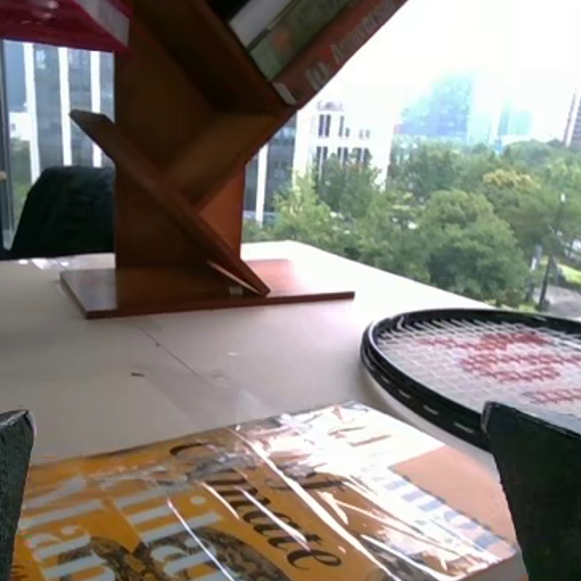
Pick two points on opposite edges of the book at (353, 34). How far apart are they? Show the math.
True span ≈ 3.3 cm
Edges: (336, 16), (364, 45)
Span in the image = √((364 − 336)² + (45 − 16)²) = 40 px
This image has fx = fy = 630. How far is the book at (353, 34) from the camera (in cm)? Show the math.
Depth = focal length × true span / span in the image = 630 × 3.3 / 40 = 52.0 cm
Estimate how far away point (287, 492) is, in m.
0.259
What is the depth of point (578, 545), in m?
0.077
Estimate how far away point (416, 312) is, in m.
0.499
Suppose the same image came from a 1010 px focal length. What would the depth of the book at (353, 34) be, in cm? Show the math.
Depth = focal length × true span / span in the image = 1010 × 3.3 / 40 = 83.3 cm
